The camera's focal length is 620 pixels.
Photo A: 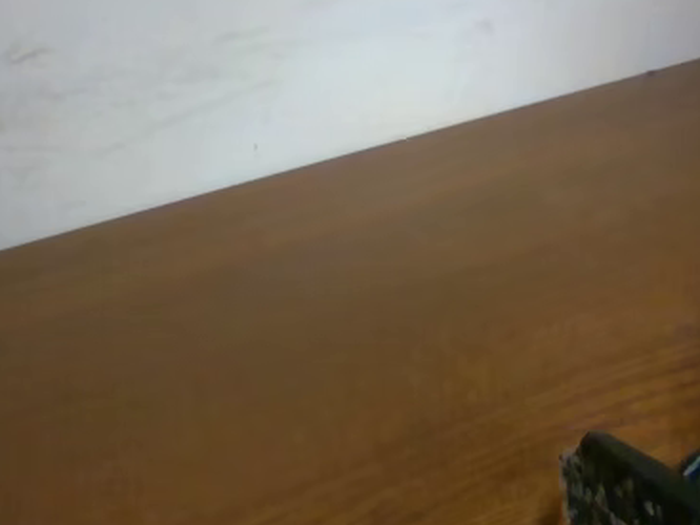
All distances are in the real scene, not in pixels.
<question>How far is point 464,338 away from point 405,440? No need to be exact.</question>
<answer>approximately 88 mm</answer>
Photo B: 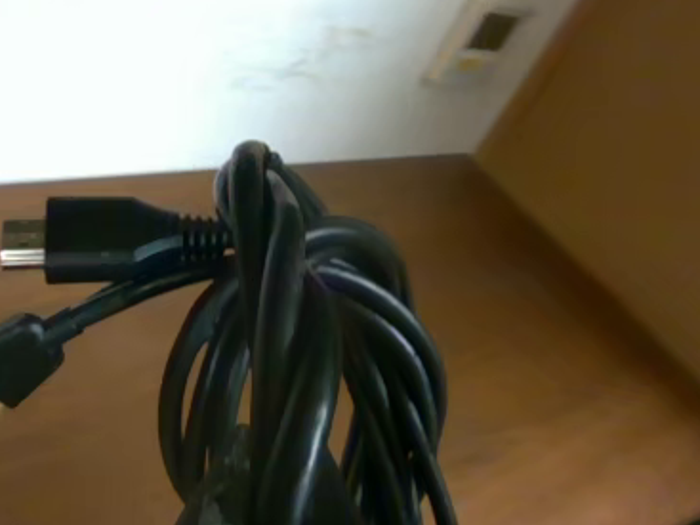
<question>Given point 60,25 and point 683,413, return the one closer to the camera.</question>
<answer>point 60,25</answer>
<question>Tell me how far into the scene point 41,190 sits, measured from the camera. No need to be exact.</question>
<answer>approximately 577 mm</answer>
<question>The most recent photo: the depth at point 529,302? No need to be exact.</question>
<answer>approximately 824 mm</answer>
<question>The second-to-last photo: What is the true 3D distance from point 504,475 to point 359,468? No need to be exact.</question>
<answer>approximately 69 mm</answer>
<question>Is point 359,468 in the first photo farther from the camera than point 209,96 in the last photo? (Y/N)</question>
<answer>N</answer>
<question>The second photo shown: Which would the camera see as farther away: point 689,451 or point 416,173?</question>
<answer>point 416,173</answer>
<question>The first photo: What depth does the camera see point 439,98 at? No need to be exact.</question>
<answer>approximately 678 mm</answer>
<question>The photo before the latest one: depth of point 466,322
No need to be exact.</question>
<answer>approximately 404 mm</answer>
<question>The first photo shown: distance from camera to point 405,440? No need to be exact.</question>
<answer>approximately 328 mm</answer>
